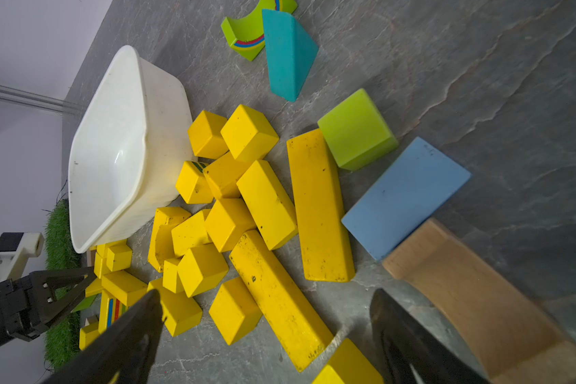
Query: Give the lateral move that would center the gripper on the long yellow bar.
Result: Right: 12 mm
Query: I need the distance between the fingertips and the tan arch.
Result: 95 mm
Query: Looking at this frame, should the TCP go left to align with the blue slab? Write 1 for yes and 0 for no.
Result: 0
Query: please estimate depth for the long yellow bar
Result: 163 mm
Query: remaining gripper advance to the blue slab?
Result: 40 mm
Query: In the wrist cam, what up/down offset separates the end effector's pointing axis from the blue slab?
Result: Up: 24 mm
